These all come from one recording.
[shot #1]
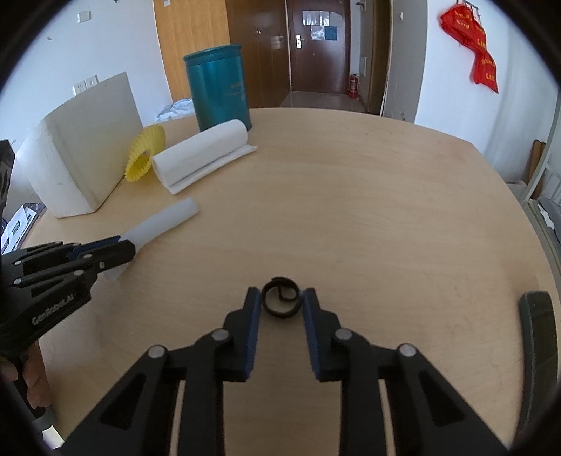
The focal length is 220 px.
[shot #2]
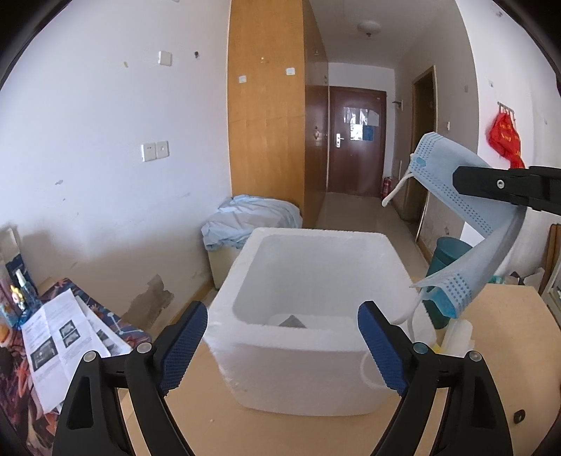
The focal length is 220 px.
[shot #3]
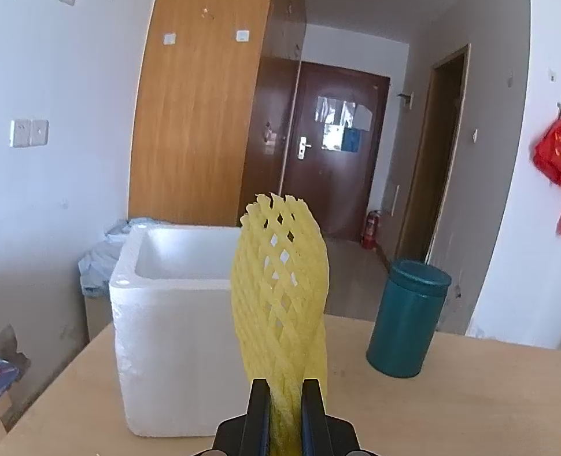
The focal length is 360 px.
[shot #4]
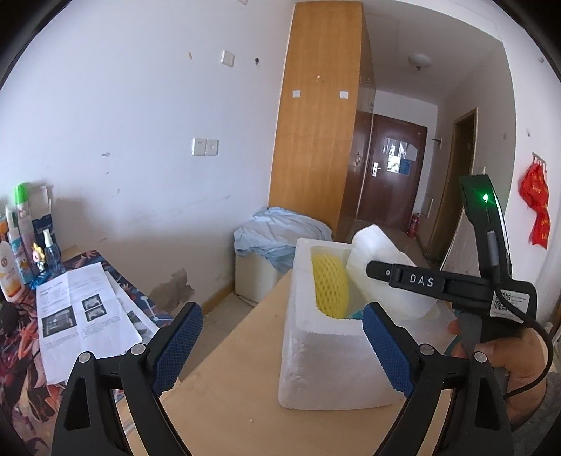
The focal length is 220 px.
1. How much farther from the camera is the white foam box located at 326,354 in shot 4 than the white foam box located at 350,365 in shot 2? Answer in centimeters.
2.6 cm
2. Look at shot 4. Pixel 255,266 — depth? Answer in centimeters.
135.8 cm
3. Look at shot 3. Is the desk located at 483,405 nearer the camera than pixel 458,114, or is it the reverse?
The desk located at 483,405
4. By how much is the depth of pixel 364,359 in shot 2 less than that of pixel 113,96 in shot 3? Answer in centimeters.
125.5 cm
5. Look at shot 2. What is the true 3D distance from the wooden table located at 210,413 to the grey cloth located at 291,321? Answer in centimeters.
16.9 cm
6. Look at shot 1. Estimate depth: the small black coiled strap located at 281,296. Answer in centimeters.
12.3 cm
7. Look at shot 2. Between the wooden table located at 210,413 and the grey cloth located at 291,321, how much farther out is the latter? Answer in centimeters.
8.6 cm
